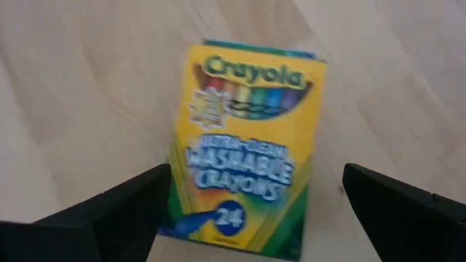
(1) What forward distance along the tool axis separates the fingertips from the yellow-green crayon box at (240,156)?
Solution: I'd say 0.009 metres.
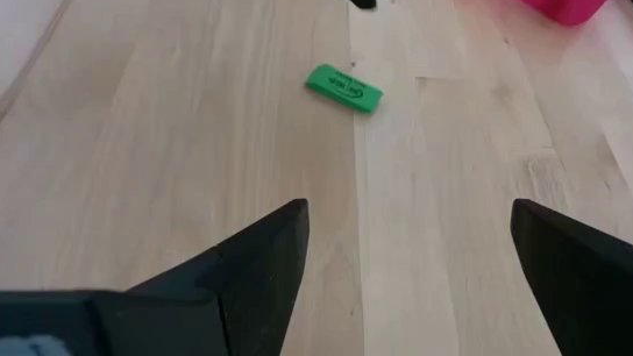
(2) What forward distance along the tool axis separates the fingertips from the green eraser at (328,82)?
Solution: I'd say 0.149 metres.
